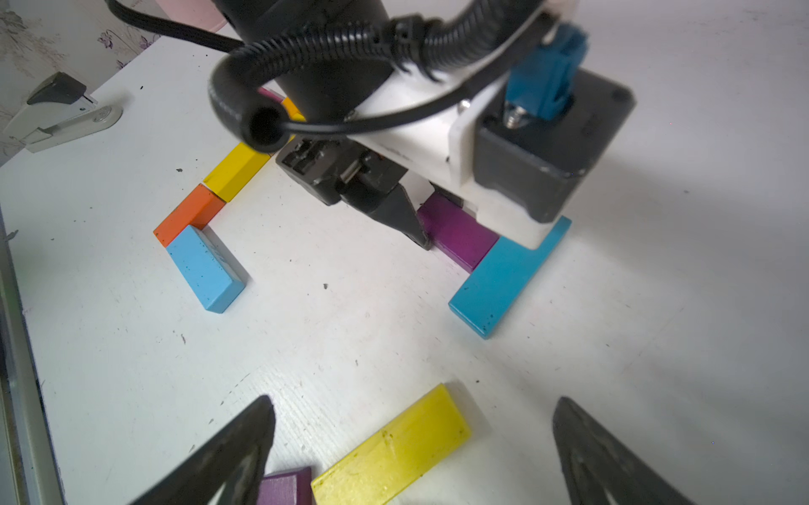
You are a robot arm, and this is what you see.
how much do we shift the wrist sideways to center the fingers on the yellow block at column 389, row 450
Give it in cm. Tell me briefly. Roughly 1.0 cm left.
Would the yellow block at column 389, row 450 remain out ahead of the end effector after it moves 7 cm forward? no
Up or down in the image to point at the yellow block at column 389, row 450? Tell me briefly. In the picture, down.
